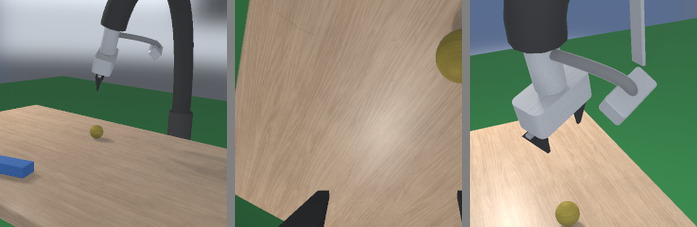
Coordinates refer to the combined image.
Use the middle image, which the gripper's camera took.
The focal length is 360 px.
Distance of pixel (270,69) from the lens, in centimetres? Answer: about 38.5 centimetres
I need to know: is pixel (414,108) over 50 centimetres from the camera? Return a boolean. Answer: false
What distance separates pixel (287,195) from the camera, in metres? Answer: about 0.553 metres
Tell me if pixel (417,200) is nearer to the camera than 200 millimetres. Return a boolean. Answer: false
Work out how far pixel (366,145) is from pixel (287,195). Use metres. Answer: about 0.207 metres
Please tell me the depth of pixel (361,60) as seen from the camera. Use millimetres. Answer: about 329 millimetres
